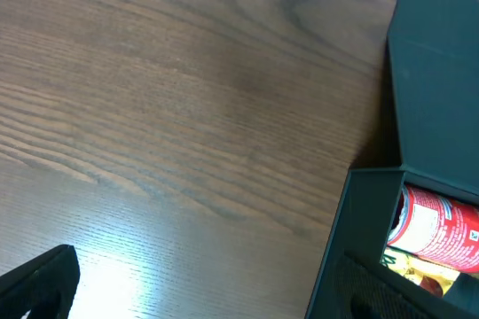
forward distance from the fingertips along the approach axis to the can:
0.129 meters
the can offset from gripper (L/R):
0.208 meters to the right
